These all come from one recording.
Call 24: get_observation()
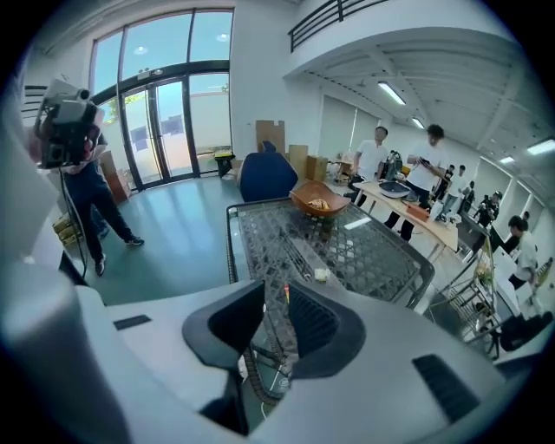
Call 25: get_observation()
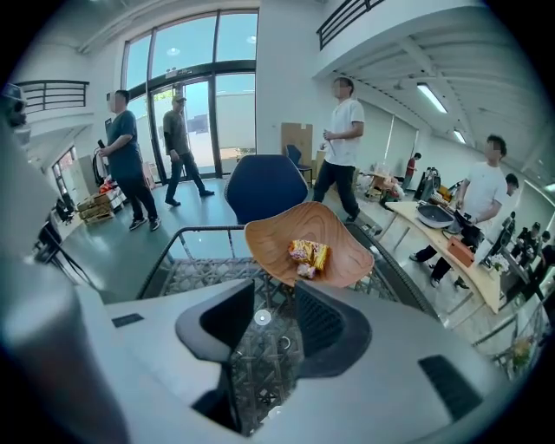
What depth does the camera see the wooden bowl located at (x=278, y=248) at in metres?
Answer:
about 0.306 m
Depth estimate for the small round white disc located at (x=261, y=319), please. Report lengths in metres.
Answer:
about 0.201 m
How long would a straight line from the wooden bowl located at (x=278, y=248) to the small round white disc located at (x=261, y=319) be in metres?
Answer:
about 0.156 m
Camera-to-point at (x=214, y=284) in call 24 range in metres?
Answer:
about 0.960 m
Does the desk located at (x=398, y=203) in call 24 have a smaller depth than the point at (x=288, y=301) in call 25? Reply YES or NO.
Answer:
NO
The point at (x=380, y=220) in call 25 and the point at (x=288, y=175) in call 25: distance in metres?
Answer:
about 2.489 m
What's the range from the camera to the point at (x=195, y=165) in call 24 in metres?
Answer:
about 2.831 m
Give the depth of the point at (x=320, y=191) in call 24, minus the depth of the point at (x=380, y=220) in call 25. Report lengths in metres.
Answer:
-1.598 m
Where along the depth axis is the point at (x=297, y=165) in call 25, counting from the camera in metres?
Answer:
about 2.600 m
